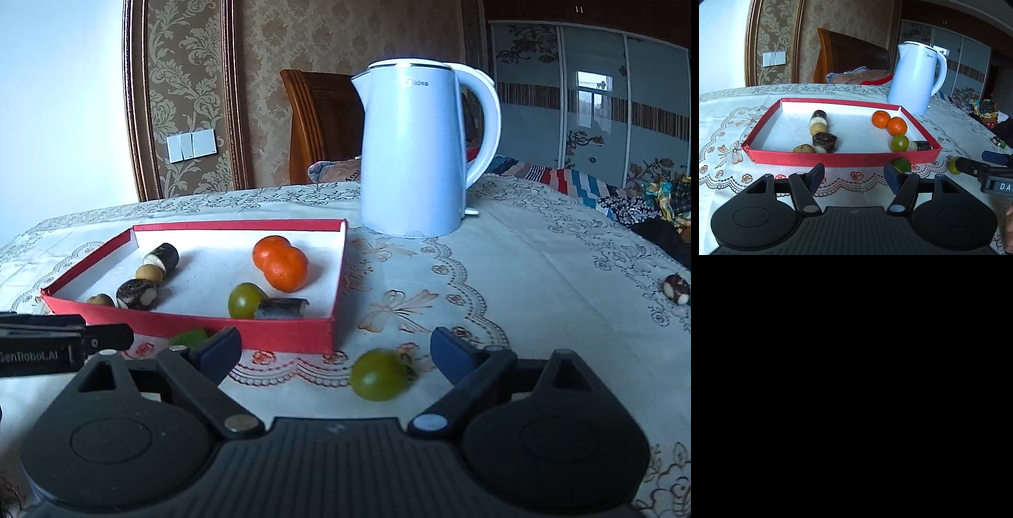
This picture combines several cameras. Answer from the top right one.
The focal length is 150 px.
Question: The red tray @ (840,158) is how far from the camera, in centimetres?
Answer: 19.8 cm

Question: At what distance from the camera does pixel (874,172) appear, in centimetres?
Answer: 21.2 cm

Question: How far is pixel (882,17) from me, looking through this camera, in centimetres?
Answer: 186.8 cm

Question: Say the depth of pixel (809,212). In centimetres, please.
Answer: 5.7 cm

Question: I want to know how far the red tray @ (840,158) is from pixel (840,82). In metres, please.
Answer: 0.988 m

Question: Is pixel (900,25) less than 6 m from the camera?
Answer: Yep

